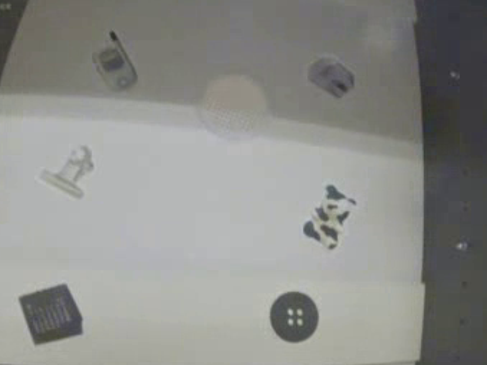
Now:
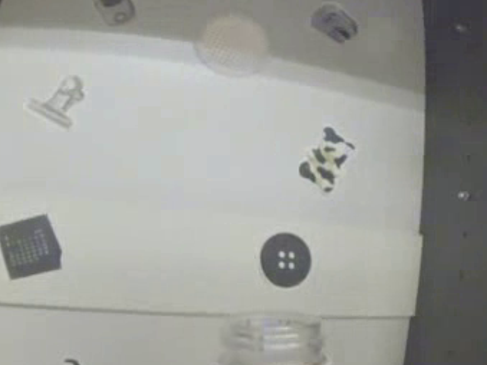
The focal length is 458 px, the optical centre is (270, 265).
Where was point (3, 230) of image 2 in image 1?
[25, 300]
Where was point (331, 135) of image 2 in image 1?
[332, 193]
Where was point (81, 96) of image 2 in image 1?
[90, 166]
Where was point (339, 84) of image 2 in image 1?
[339, 140]
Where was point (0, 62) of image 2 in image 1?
[9, 135]
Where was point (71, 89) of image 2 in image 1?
[80, 159]
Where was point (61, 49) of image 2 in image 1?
[67, 118]
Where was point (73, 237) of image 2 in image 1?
[92, 304]
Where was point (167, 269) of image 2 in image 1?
[183, 330]
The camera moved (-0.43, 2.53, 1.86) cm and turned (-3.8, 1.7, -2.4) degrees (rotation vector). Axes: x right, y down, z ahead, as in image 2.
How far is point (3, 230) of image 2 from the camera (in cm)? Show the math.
Match in image 1: (25, 300)
Lens distortion: too large to triangulate
Estimated depth ≈ 26.6 cm
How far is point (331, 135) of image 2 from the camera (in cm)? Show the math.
Match in image 1: (332, 193)
Lens distortion: too large to triangulate
Estimated depth ≈ 34.7 cm
